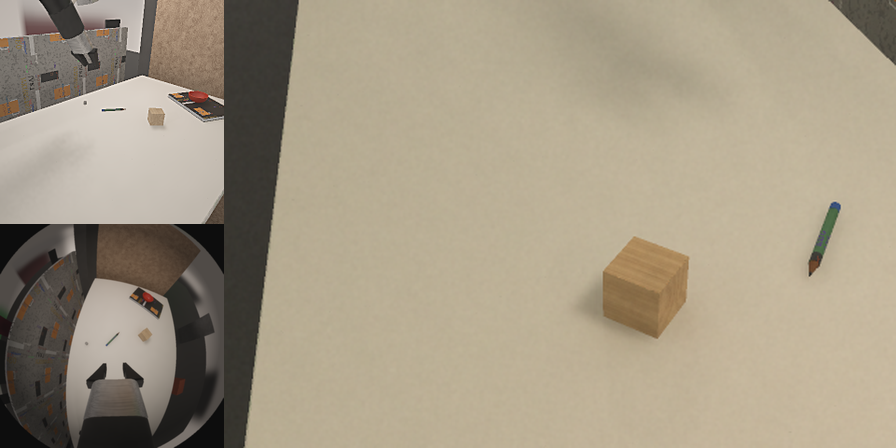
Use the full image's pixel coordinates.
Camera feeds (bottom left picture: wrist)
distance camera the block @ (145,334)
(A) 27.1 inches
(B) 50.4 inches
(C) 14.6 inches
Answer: C
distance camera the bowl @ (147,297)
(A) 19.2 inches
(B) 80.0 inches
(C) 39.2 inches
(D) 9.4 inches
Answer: A
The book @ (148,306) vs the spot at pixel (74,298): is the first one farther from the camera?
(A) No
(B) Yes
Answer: A
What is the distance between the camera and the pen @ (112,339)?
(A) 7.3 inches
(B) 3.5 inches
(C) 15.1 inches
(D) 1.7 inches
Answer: C
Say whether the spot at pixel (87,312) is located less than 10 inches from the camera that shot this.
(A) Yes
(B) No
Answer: B
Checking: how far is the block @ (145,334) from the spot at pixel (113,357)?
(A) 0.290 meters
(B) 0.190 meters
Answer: B
